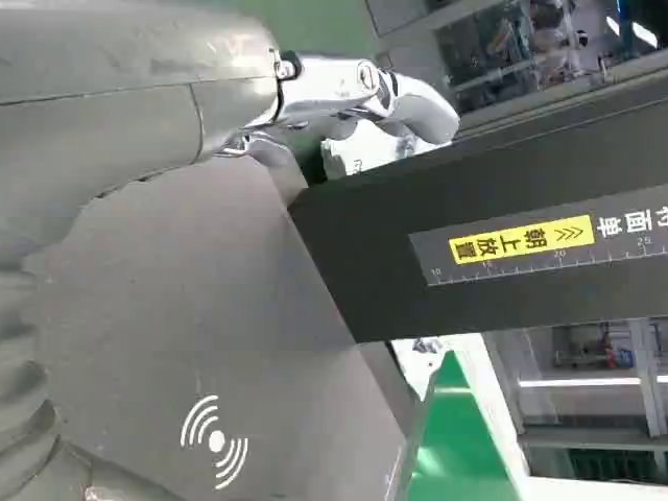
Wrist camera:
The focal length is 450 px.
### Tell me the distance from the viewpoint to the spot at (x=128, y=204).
Roughly 0.223 m from the viewpoint.

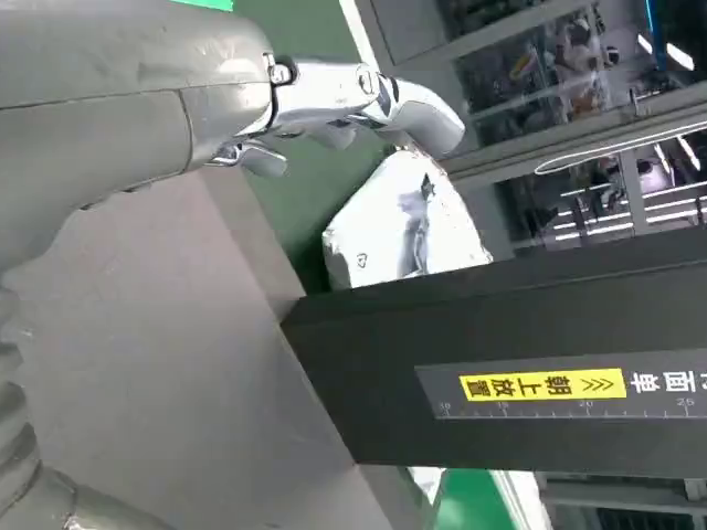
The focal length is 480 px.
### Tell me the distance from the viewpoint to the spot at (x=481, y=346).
Roughly 0.263 m from the viewpoint.

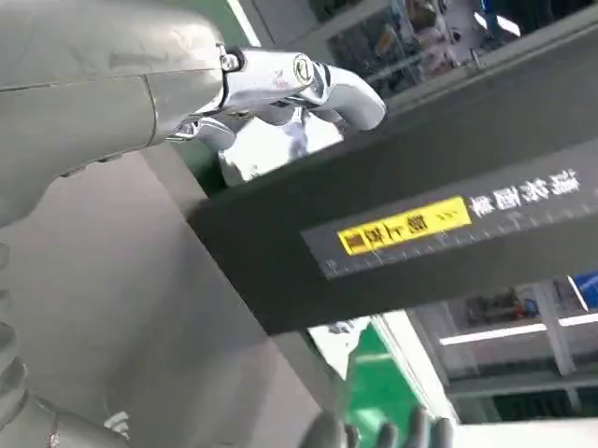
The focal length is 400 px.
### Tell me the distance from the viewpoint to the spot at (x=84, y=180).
Roughly 0.244 m from the viewpoint.

